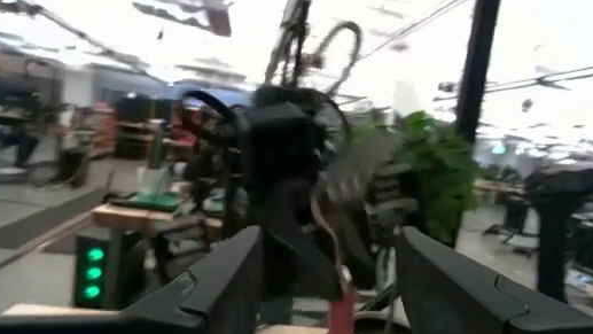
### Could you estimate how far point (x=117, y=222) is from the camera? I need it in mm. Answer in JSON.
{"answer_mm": 1556}

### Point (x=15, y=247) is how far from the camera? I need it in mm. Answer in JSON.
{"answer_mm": 3074}

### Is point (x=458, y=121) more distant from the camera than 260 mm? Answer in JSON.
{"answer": true}

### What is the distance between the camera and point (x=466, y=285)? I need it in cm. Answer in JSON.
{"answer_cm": 6.9}

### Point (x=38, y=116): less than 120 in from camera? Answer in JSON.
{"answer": false}

